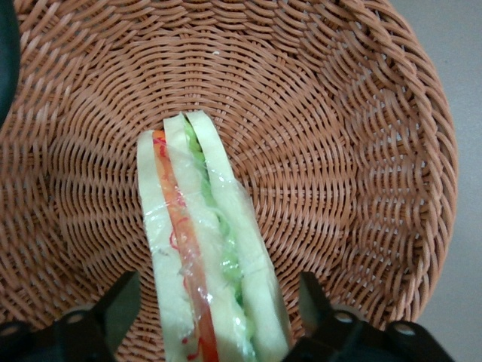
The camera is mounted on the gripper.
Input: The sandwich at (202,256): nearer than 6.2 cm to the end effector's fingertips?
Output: Yes.
